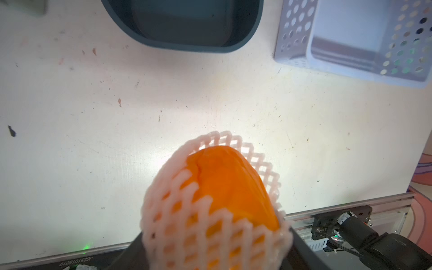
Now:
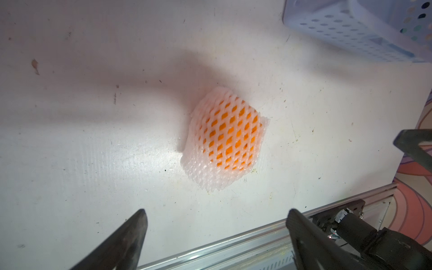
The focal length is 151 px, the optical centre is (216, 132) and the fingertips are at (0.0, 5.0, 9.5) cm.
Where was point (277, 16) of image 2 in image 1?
[270, 56]
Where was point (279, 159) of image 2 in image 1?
[277, 162]
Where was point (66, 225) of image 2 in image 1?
[127, 198]
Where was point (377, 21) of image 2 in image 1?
[333, 65]
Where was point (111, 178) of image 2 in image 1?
[154, 169]
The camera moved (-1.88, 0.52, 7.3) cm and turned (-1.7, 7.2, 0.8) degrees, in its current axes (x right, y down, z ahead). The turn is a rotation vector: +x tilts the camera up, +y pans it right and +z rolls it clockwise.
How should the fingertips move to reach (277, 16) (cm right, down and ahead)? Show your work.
Match in image 1: (270, 56)
Lens distortion: small
Without the rotation = (270, 56) rotated by (1.7, -7.2, -0.8) degrees = (249, 53)
Disparity in y = 53 - 16 = 37 px
Pixels from centre = 53 - 132 = -79 px
Depth = (focal length * move down - pixels from centre * move ahead) / disparity = (151 * 0.52 - (-79) * 7.3) / 37 = (78.52 - (-576.7)) / 37 = 655.22 / 37 = 17.7 cm
Right of the camera ≈ 7.1 cm
Down from the camera ≈ -12.8 cm
From the fingertips = (right, down, depth) - fingertips = (7.1, -12.8, 17.7) - (0.0, 5.0, 9.5) = (7.1, -17.8, 8.2) cm
If I closed now, would that point be between the fingertips? no
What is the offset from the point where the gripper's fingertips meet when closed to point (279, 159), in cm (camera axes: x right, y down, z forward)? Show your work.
Match in image 1: (277, 162)
Lens distortion: small
Without the rotation = (277, 162) rotated by (1.7, -7.2, -0.8) degrees = (256, 156)
Disparity in x = 256 - 279 = -23 px
Pixels from centre = 256 - 216 = 40 px
Depth = (focal length * move right - pixels from centre * move ahead) / disparity = (151 * (-1.88) - 40 * 7.3) / (-23) = (-283.88 - 292) / (-23) = -575.88 / (-23) = 25.0 cm
Right of the camera ≈ 10.3 cm
Down from the camera ≈ 4.2 cm
From the fingertips = (right, down, depth) - fingertips = (10.3, 4.2, 25.0) - (0.0, 5.0, 9.5) = (10.3, -0.8, 15.5) cm
If I closed now, would that point be between the fingertips? no
